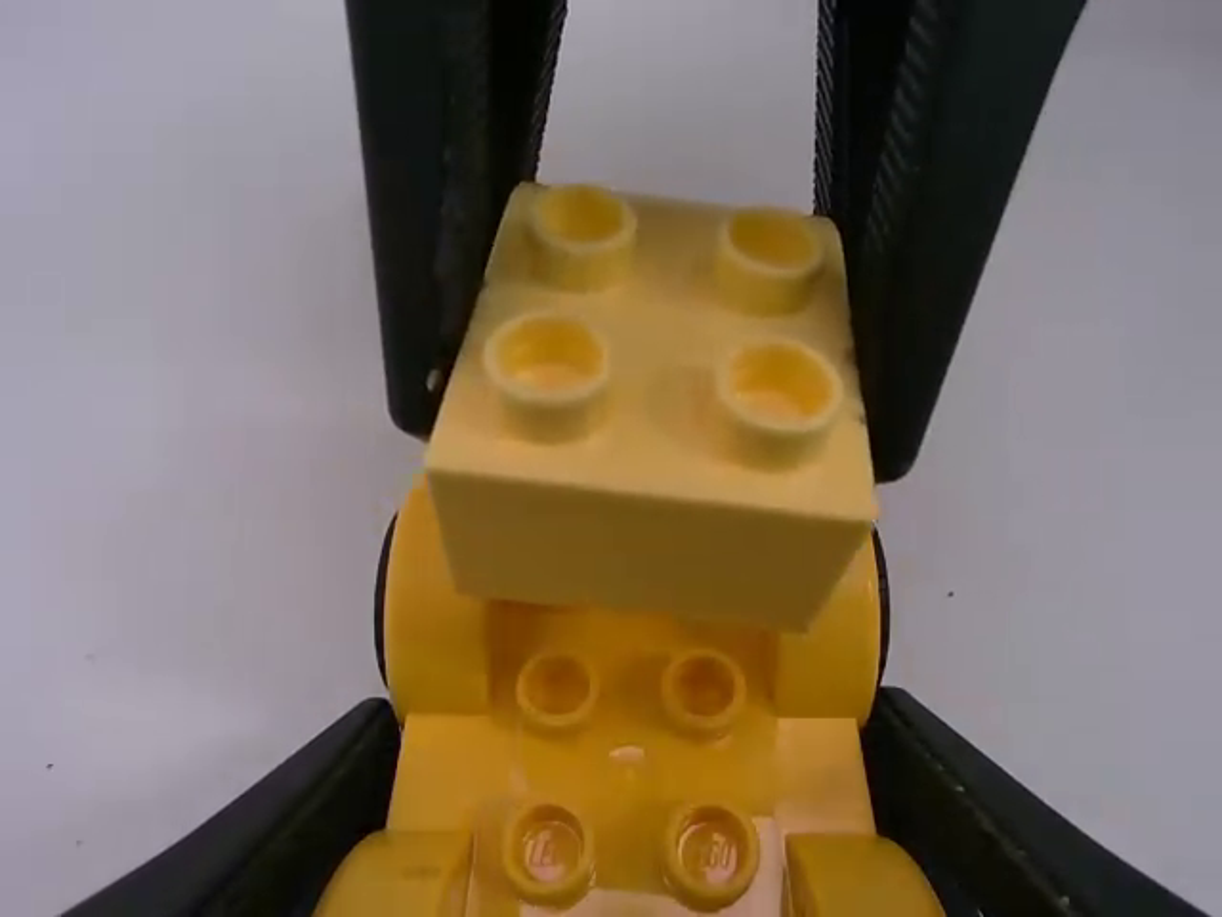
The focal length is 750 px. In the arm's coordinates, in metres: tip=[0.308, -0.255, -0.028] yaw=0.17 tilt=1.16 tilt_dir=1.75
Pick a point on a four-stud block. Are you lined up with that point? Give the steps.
Four-stud block: pixel (659, 383)
Spot straight below the gripper: (631, 736)
Offset right in the image ~ 0.003 m
Offset up in the image ~ 0.007 m
Image right, in the arm's axes = (cos(yaw), sin(yaw)) = (cos(0.17), sin(0.17)) = (0.986, 0.169)
Image up, in the arm's axes = (-sin(yaw), cos(yaw)) = (-0.169, 0.986)
Move = offset right * image right + offset up * image up = 0.003 * (0.986, 0.169) + 0.007 * (-0.169, 0.986) = (0.002, 0.007) m
Goal = tip + move = (0.308, -0.255) + (0.002, 0.007) = (0.310, -0.248) m
Length of the move = sqrt(0.002**2 + 0.007**2) = 0.007 m
Lined up (within 0.02 m)? 0.007 < 0.02, so yes
